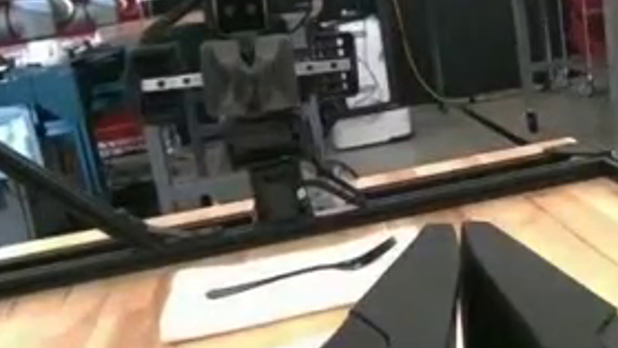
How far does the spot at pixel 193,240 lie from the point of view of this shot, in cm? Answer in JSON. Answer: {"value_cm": 77.5}
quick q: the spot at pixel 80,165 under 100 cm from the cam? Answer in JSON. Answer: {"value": false}
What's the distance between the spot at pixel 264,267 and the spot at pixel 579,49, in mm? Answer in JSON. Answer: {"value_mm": 4030}
